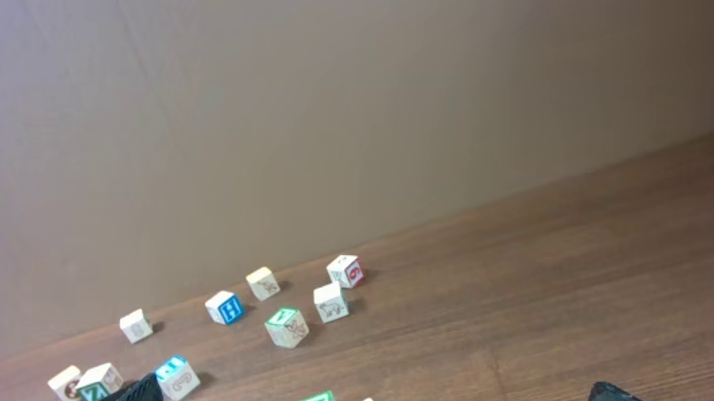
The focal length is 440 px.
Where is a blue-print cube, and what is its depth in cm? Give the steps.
Pixel: (178, 380)
Endpoints: (165, 363), (188, 394)
Size in pixels = sqrt((188 - 165)**2 + (394 - 363)**2) = 39 px
Real size ~ 3.9 cm
Distance from the camera = focal length * real size / size in pixels = 440 * 3.9 / 39 = 44.0 cm
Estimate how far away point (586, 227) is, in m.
0.491
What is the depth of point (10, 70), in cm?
51.7
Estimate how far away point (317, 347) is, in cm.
45.0
